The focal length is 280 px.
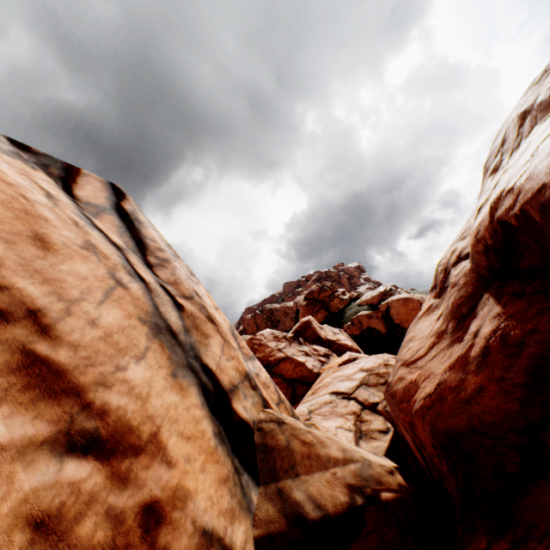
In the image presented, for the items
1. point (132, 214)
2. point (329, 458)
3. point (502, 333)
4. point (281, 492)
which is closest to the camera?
point (502, 333)

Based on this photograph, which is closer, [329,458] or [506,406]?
[506,406]

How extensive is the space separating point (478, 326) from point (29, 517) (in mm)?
7838

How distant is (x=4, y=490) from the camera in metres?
2.76

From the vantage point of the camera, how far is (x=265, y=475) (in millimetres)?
6332

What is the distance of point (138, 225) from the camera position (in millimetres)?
8648

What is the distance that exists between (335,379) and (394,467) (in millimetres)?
8430

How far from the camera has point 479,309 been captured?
6449 millimetres

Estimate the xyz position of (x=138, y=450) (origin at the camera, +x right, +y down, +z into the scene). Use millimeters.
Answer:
(-2092, 2699, 4223)

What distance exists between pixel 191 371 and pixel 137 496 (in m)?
2.67

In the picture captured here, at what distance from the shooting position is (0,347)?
11.3 feet

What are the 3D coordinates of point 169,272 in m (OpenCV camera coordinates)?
(-3.24, -0.07, 8.47)

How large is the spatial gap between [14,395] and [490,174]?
1625 centimetres

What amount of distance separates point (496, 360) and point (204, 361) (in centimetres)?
632

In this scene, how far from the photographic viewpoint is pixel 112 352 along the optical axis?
4.80 metres

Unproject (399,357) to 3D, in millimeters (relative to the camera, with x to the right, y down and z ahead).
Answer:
(4163, 2780, 9219)

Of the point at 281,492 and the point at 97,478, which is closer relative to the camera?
the point at 97,478

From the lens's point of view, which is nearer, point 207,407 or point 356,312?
point 207,407

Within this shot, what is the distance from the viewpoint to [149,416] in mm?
4730

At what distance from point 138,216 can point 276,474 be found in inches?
326

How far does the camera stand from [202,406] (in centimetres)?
602

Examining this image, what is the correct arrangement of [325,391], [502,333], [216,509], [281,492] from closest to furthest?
[216,509] < [502,333] < [281,492] < [325,391]

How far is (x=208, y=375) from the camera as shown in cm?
687
